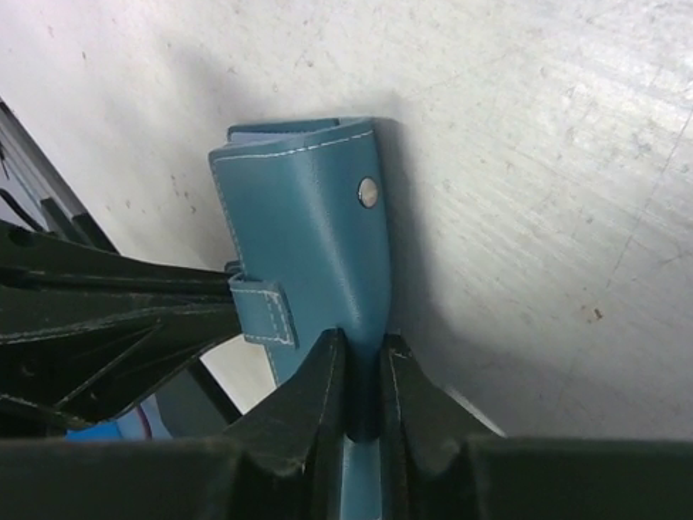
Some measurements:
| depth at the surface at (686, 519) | 1.2 inches |
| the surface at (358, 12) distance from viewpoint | 4.8 inches |
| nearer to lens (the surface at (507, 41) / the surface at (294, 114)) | the surface at (507, 41) |
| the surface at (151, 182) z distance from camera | 11.0 inches |
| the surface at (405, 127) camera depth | 4.9 inches |
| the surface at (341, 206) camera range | 4.9 inches |
